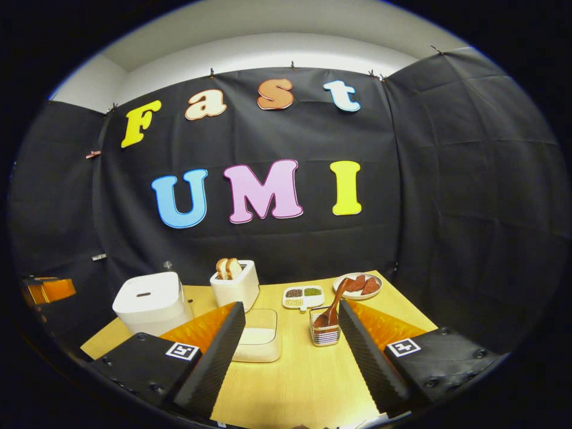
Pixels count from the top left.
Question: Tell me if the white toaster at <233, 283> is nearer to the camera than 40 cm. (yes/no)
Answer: no

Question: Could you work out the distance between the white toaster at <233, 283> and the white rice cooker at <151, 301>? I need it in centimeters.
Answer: 28.4 cm

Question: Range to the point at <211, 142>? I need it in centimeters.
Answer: 86.2 cm

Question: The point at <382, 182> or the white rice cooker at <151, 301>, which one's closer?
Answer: the white rice cooker at <151, 301>

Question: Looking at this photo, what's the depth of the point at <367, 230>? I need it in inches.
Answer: 38.3 in

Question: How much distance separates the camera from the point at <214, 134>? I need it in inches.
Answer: 33.9 in

